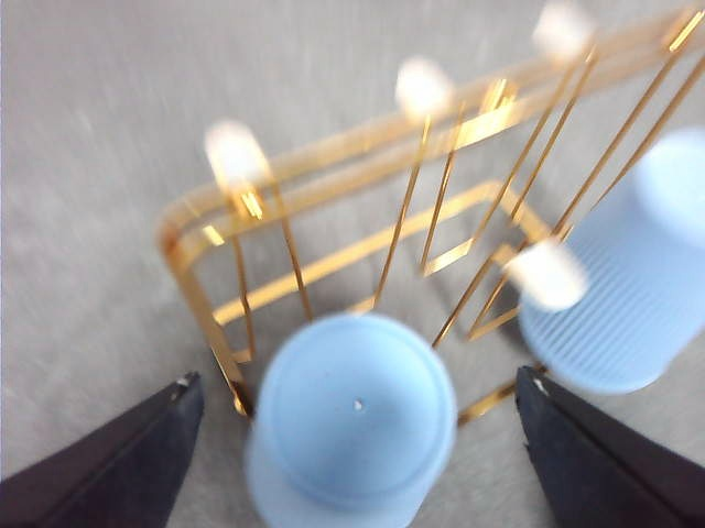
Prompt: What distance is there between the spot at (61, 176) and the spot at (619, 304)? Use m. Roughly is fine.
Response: ~0.36 m

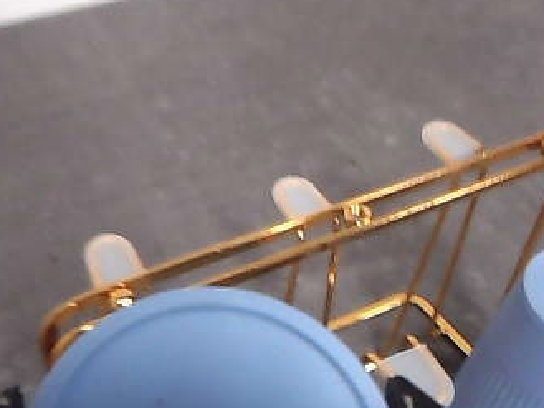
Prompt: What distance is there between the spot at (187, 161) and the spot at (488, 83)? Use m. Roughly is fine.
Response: ~0.26 m

